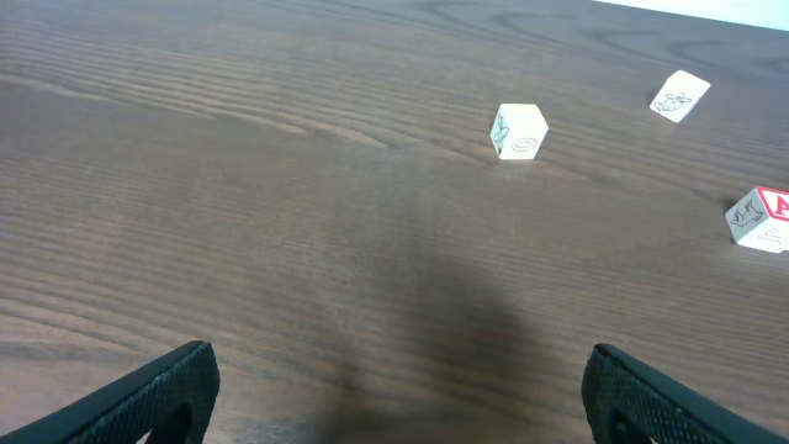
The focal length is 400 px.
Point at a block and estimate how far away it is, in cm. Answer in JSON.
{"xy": [519, 131], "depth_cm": 29.3}
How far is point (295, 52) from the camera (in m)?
0.378
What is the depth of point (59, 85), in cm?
32.1
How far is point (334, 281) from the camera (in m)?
0.235
